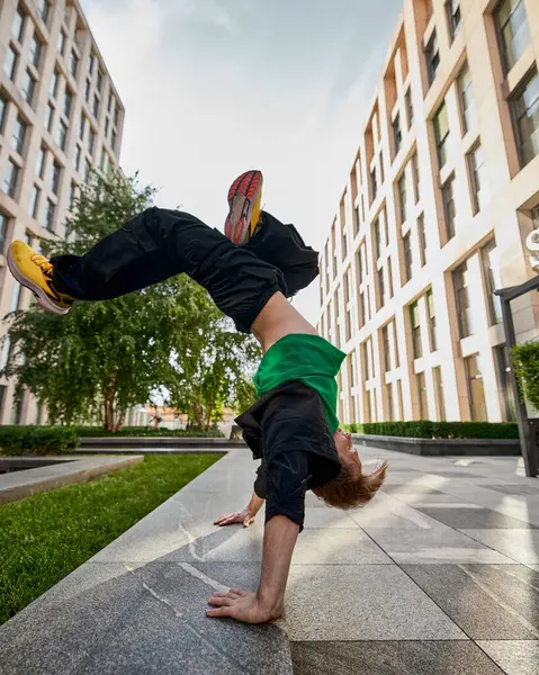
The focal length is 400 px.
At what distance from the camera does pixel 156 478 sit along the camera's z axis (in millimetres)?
5723

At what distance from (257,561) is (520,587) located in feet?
3.91

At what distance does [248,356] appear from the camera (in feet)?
74.8

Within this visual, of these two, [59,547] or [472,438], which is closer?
[59,547]

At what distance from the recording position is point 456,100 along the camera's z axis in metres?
16.7

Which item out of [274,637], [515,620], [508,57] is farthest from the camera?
[508,57]

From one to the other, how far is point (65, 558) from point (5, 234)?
88.1ft

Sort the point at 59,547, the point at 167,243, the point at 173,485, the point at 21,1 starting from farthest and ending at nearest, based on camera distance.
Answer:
the point at 21,1, the point at 173,485, the point at 59,547, the point at 167,243

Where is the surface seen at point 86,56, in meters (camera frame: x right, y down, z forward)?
(-15.29, -23.41, 33.09)

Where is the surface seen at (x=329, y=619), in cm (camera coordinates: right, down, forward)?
(22, 104, 146)

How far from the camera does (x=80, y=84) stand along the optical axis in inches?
1271

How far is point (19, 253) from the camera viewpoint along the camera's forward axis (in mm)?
2613

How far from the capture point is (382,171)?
2592cm

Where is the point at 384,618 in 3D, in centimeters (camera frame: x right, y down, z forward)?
(42, 104, 147)

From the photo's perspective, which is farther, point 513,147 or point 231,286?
point 513,147

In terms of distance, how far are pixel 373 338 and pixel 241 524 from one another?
25.1m

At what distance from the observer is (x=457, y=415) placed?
15391mm

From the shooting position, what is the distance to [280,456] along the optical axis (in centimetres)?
148

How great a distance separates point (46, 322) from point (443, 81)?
19.4m

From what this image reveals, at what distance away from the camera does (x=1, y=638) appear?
116 cm

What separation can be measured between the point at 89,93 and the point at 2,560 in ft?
138

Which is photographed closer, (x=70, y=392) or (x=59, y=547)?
(x=59, y=547)

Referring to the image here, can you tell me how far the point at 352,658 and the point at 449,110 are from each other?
20718mm
